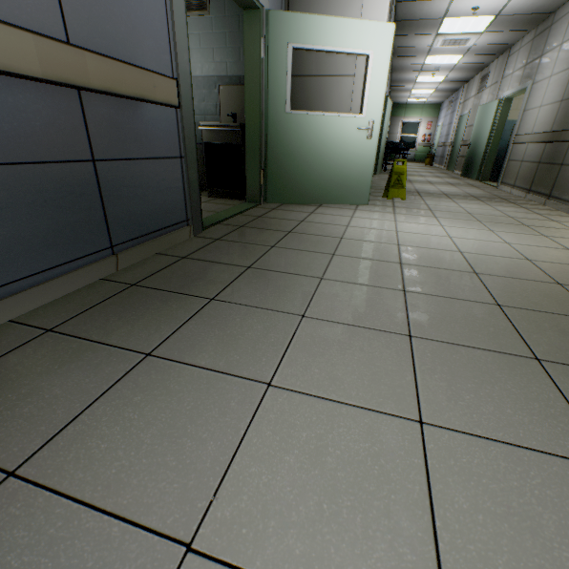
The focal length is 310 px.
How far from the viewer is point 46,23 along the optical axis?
1364mm

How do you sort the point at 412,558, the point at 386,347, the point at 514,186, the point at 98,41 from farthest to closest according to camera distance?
the point at 514,186
the point at 98,41
the point at 386,347
the point at 412,558

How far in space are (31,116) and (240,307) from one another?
4.10 ft

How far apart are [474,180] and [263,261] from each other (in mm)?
9414

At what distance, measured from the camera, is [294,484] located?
757 millimetres

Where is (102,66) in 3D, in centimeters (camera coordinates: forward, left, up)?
(158, 93, 112)

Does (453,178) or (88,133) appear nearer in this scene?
(88,133)

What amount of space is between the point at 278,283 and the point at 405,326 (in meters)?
0.77

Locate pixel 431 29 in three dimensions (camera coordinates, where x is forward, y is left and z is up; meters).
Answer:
(7.03, -3.37, 5.86)

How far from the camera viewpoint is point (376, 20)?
3.67 metres

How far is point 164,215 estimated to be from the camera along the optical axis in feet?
7.58

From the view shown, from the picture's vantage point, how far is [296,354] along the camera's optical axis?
4.03 ft

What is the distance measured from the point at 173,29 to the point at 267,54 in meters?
1.72

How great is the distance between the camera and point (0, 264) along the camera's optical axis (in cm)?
133

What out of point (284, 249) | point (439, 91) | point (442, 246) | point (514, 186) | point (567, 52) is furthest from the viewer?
point (439, 91)

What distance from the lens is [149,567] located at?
60 cm

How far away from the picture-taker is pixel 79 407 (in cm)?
95

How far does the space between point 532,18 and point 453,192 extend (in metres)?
3.86

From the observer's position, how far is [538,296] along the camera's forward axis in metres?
1.82

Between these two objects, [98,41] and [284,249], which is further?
[284,249]

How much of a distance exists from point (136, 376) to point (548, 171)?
6.91m

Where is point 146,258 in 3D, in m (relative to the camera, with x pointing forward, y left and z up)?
(2.16, 0.97, 0.18)

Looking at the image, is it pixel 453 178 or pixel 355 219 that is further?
pixel 453 178
